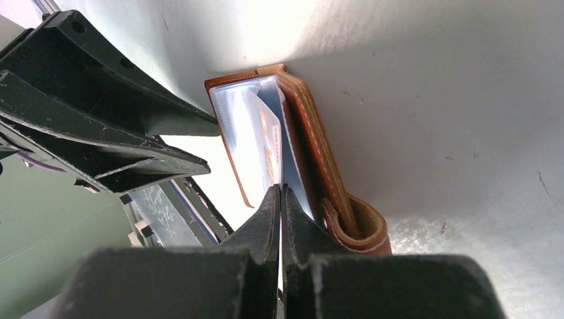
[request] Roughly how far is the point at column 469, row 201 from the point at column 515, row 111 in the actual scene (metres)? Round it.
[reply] 0.04 m
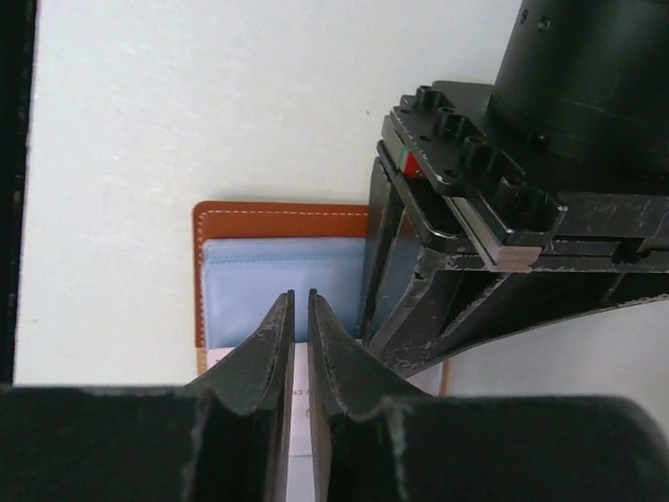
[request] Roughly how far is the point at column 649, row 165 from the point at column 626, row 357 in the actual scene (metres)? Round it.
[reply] 0.13 m
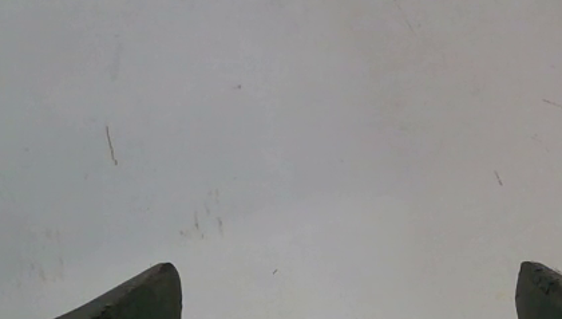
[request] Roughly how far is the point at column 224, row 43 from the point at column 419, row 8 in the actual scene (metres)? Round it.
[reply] 0.13 m
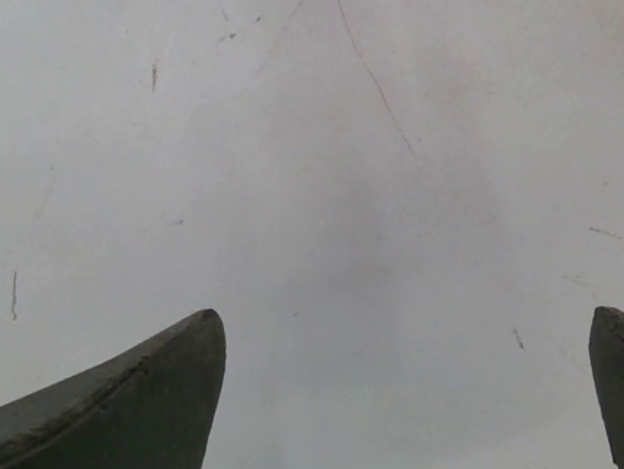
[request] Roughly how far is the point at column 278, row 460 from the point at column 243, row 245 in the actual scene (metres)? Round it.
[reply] 0.10 m
